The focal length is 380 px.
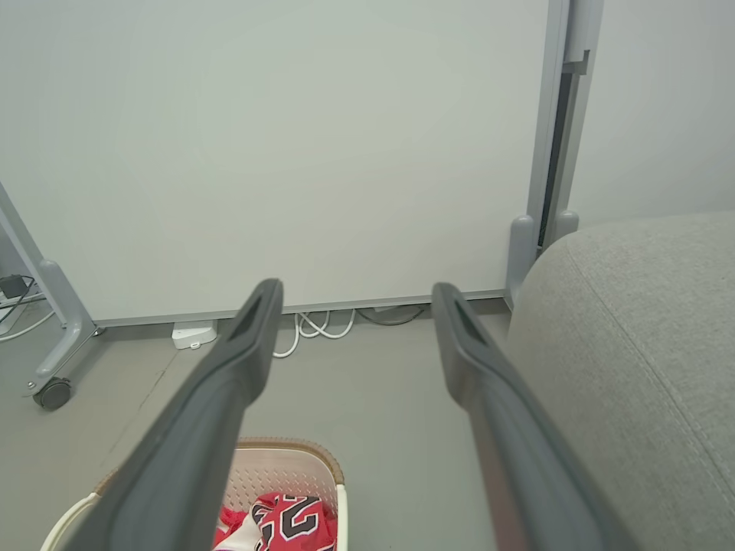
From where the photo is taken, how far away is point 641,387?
254 millimetres

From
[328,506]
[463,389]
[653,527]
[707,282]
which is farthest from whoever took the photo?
[328,506]

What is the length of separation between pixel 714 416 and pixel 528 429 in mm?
237

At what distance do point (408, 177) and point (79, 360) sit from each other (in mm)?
845

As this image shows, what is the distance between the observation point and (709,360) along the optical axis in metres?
0.238

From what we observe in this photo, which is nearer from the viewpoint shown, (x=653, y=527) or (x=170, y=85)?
(x=653, y=527)

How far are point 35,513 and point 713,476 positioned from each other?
2.718 ft

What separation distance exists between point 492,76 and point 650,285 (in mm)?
399

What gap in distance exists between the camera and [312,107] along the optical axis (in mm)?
584

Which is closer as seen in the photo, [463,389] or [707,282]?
[463,389]

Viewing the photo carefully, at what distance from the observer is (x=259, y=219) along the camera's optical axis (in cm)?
69.0

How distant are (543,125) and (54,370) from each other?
3.340 ft

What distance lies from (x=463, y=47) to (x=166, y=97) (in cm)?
46.2

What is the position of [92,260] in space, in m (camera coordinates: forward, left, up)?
(0.745, 0.564, 0.031)

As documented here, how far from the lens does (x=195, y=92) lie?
573 millimetres

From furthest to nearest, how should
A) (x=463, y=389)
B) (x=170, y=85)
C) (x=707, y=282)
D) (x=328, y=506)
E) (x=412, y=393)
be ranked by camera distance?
(x=412, y=393) > (x=170, y=85) > (x=328, y=506) > (x=707, y=282) > (x=463, y=389)

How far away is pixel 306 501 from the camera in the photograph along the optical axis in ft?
1.350

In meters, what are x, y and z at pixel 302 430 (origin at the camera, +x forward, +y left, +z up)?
(0.634, 0.111, -0.263)

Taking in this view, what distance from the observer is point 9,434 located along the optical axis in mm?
681

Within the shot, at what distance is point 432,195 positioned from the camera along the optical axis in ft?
2.169

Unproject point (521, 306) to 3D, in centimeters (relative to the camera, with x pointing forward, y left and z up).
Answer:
(46.7, -19.0, -3.8)

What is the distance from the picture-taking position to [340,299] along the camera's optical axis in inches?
30.97

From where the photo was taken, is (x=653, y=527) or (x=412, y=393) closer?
(x=653, y=527)
